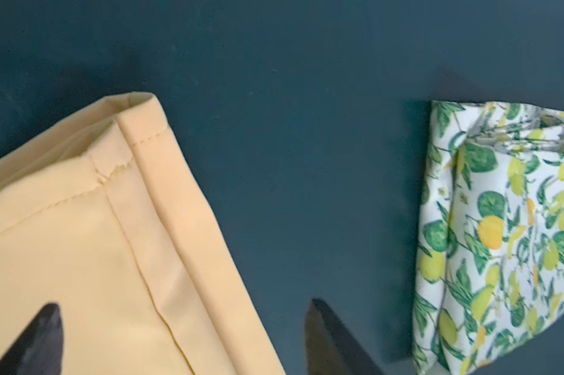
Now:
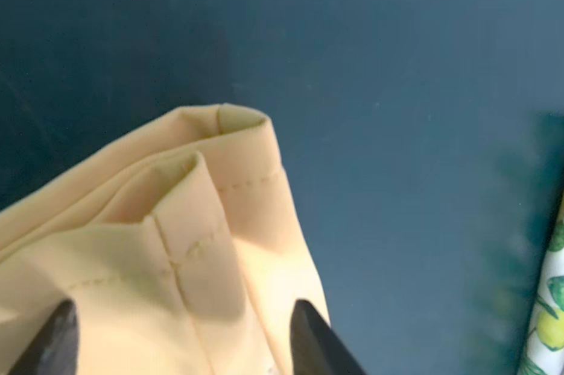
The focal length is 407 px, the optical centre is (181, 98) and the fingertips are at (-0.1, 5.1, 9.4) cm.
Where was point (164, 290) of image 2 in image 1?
[98, 201]
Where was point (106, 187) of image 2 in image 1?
[60, 145]
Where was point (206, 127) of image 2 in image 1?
[122, 106]
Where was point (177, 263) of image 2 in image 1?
[105, 184]
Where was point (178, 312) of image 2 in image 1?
[108, 217]
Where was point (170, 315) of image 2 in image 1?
[103, 219]
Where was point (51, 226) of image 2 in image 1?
[26, 169]
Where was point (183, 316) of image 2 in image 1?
[112, 219]
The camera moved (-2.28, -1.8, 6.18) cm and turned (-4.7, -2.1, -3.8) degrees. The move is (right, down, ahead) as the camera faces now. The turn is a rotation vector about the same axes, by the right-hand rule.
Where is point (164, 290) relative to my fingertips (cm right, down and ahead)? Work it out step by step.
Same point in image 1: (98, 201)
Lens distortion: small
Without the rotation = (98, 201) rotated by (4.7, 2.1, 3.8) degrees = (109, 160)
Parallax in y = 160 - 290 = -130 px
Pixels from centre = 160 - 98 = 62 px
Depth = (focal length * move down - pixels from centre * move ahead) / parallax = (407 * (-1.8) - 62 * 6.18) / (-130) = (-732.6 - 383.16) / (-130) = -1115.76 / (-130) = 8.6 cm
Right of the camera: about -0.4 cm
Down from the camera: about 3.8 cm
From the fingertips = (right, down, depth) - fingertips = (-0.4, 3.8, 8.6) - (-0.1, 5.1, 9.4) = (-0.3, -1.3, -0.8) cm
Would closing now pinch that exact spot? maybe
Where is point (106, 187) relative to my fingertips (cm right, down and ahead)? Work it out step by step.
Same point in image 1: (60, 145)
Lens distortion: small
Without the rotation = (60, 145) rotated by (4.7, 2.1, 3.8) degrees = (75, 104)
Parallax in y = 104 - 187 = -83 px
Pixels from centre = 104 - 98 = 6 px
Depth = (focal length * move down - pixels from centre * move ahead) / parallax = (407 * (-1.8) - 6 * 6.18) / (-83) = (-732.6 - 37.08) / (-83) = -769.68 / (-83) = 9.3 cm
Right of the camera = (x - centre x) * depth / focal length = (106 - 181) * 9.3 / 407 = -1.7 cm
Down from the camera = (y - centre y) * depth / focal length = (187 - 98) * 9.3 / 407 = 2.0 cm
From the fingertips = (right, down, depth) - fingertips = (-1.7, 2.0, 9.3) - (-0.1, 5.1, 9.4) = (-1.6, -3.1, -0.1) cm
Would closing now pinch that exact spot? no
